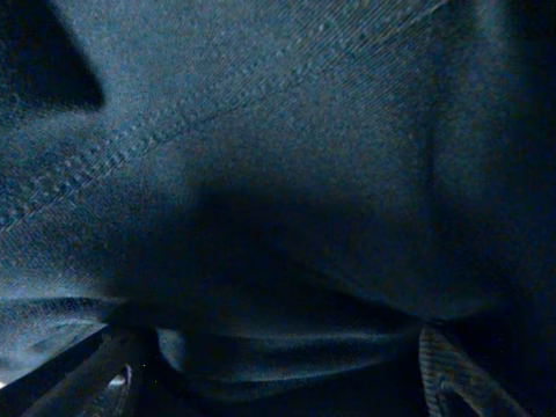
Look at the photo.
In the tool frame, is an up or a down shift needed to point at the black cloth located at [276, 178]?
It's up.
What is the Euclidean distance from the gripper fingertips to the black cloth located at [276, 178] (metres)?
Close to 0.043 m.
